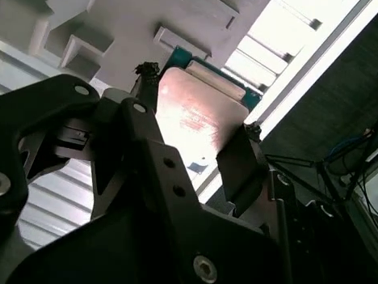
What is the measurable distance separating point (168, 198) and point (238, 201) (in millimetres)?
60

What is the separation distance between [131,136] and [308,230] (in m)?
0.058

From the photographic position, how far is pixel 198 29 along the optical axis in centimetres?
31.0

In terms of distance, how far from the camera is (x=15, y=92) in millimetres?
87

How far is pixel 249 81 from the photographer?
0.349 m

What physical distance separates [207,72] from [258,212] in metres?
0.063

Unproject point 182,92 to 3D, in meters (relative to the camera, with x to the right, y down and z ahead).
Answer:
(-0.003, -0.022, 0.140)

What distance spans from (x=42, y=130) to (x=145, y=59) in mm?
255

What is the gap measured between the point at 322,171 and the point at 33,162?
1309 mm

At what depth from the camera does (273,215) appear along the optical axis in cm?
9.8

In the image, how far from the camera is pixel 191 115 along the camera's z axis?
0.477ft

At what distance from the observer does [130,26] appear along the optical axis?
12.20 inches

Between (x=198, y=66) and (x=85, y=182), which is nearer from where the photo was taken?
(x=198, y=66)

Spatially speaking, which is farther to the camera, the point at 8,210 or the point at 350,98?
the point at 350,98

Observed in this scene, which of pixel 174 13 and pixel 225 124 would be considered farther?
pixel 174 13

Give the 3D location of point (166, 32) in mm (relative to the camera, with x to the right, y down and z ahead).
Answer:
(-21, -104, 303)

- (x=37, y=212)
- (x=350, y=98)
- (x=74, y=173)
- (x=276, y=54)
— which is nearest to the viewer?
(x=276, y=54)

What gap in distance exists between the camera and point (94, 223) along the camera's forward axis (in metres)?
0.071

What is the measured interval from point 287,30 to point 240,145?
0.218 metres

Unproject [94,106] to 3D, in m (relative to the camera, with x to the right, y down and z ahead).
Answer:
(-0.031, -0.011, 0.104)

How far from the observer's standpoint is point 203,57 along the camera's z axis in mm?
315

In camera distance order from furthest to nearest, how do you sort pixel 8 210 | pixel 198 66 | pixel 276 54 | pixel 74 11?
pixel 276 54
pixel 74 11
pixel 198 66
pixel 8 210

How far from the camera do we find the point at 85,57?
327mm
